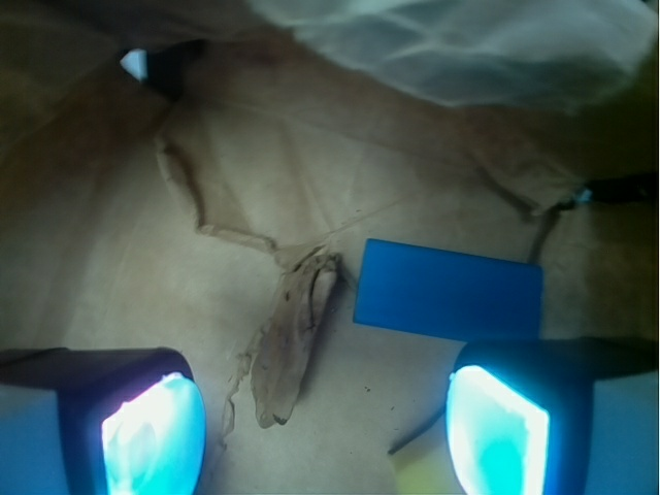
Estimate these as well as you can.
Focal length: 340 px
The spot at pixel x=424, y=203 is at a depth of 130 millimetres.
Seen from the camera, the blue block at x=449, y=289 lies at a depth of 111 millimetres.
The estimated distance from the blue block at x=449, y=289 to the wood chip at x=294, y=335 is 53 millimetres.
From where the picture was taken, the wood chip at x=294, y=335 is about 109 millimetres away.
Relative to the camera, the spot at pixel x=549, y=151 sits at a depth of 100 millimetres.
